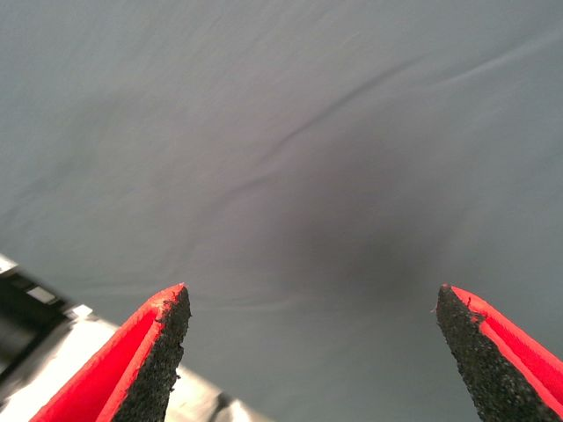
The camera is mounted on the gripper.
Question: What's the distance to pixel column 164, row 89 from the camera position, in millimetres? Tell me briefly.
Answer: Pixel column 164, row 89 sits 199 millimetres from the camera.

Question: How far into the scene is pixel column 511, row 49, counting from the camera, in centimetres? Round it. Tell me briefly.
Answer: The camera is separated from pixel column 511, row 49 by 18 centimetres.

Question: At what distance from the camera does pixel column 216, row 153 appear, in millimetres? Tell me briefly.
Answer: In camera coordinates, pixel column 216, row 153 has a depth of 213 millimetres.

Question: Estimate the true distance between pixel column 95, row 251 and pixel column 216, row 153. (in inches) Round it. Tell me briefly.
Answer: Pixel column 95, row 251 and pixel column 216, row 153 sit about 5 inches from each other.

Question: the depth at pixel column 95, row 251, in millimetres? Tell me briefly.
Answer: The camera sees pixel column 95, row 251 at a depth of 244 millimetres.

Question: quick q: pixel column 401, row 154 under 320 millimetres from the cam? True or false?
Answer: true

